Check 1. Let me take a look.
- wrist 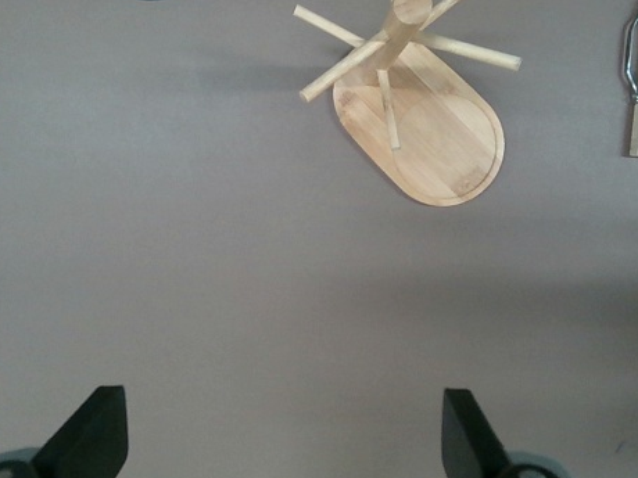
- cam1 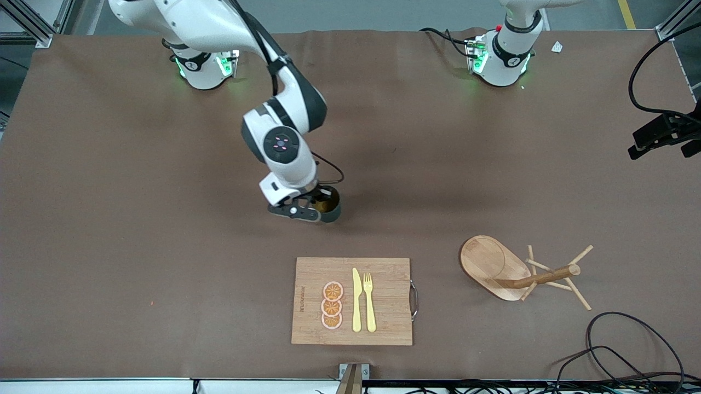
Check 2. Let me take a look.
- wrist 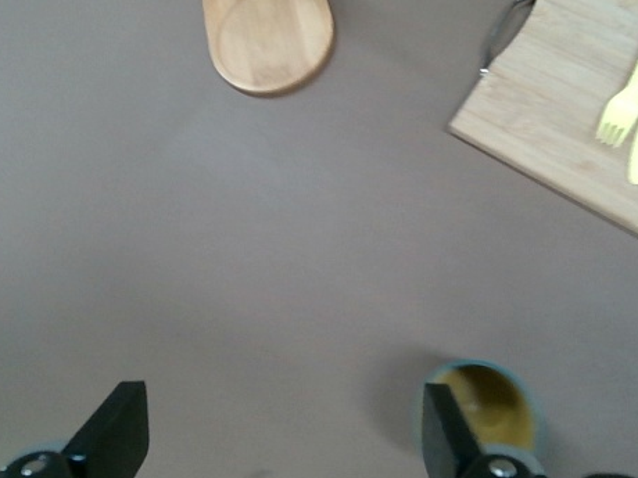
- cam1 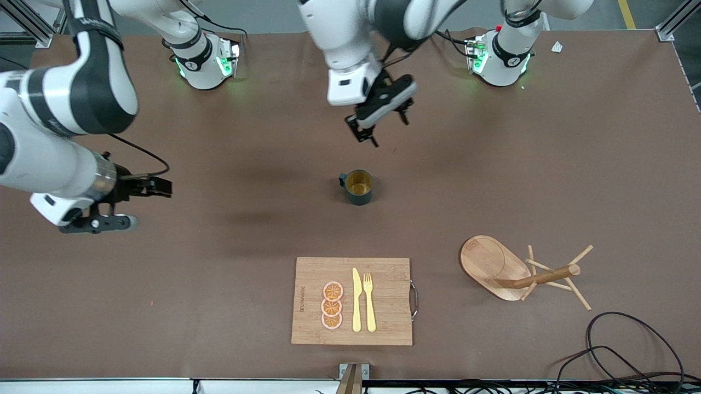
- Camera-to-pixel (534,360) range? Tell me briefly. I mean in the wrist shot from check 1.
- About 26.1 in from the camera.
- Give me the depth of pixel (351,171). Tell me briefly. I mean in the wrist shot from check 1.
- I'd estimate 24.7 in.
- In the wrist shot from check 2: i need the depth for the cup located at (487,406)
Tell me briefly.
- The camera is 17.4 in from the cup located at (487,406).
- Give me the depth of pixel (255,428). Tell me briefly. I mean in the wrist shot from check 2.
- Around 19.5 in.
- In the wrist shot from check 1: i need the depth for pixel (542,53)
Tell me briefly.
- Somewhere near 24.0 in.
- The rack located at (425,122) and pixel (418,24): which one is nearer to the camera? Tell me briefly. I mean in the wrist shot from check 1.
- Pixel (418,24), by the look of it.
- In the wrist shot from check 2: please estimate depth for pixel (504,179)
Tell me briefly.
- I'd say 19.4 in.
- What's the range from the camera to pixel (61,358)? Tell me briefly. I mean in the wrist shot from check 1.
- Somewhere near 26.0 in.
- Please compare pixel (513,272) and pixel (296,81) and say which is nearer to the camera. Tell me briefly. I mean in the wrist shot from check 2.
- I'd say pixel (513,272).
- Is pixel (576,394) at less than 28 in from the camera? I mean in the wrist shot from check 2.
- yes
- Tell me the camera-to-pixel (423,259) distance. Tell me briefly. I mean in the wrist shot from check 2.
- The depth is 19.4 in.
